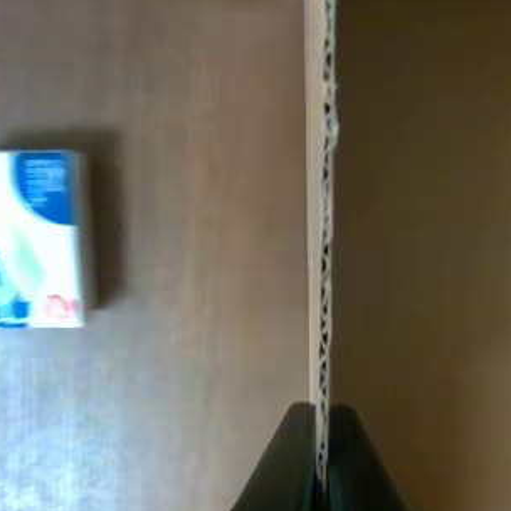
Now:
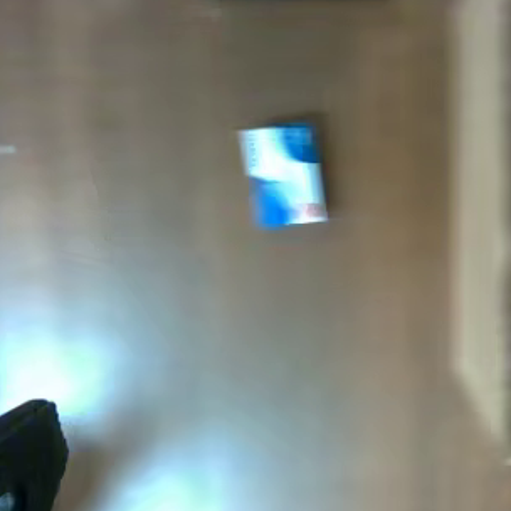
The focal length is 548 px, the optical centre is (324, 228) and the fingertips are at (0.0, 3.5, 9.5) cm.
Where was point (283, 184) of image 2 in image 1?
[13, 258]
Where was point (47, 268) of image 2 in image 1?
out of view
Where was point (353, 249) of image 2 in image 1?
[136, 372]
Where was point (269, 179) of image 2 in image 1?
out of view
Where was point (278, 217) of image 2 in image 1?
[1, 314]
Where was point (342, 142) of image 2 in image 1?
[141, 187]
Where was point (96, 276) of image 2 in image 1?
out of view
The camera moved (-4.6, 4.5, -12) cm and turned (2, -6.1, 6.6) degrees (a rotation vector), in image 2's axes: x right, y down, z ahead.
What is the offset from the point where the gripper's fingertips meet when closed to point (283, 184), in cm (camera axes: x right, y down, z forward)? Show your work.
Match in image 1: (13, 258)
Lens distortion: small
With the camera's turn undone = (13, 258) rotated by (-2, 6.1, -6.6) degrees = (91, 306)
Disparity in x = 91 - 283 = -192 px
Pixels from centre = 91 - 324 = -233 px
Depth = (focal length × move right - pixels from centre × move ahead) / disparity = (548 × (-4.6) - (-233) × (-12)) / (-192) = (-2520.8 - 2796) / (-192) = -5316.8 / (-192) = 27.7 cm
Right of the camera = (x - centre x) × depth / focal length = (283 - 324) × 27.7 / 548 = -2.1 cm
Down from the camera = (y - centre y) × depth / focal length = (184 - 228) × 27.7 / 548 = -2.2 cm
Offset = (right, down, depth) - fingertips = (-2.1, -2.2, 27.7) - (0.0, 3.5, 9.5) = (-2.1, -5.7, 18.2) cm
Is that point where the fingertips would close? no
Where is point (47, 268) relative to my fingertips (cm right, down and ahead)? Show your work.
Match in image 1: out of view, so can't triangulate
Estimated depth ≈ 30.9 cm
Right of the camera = (x - centre x) × depth / focal length = (47 - 324) × 30.9 / 548 = -15.6 cm
Down from the camera = (y - centre y) × depth / focal length = (268 - 228) × 30.9 / 548 = 2.3 cm
Offset = (right, down, depth) - fingertips = (-15.6, 2.3, 30.9) - (0.0, 3.5, 9.5) = (-15.6, -1.2, 21.4) cm
Is that point where the fingertips would close? no
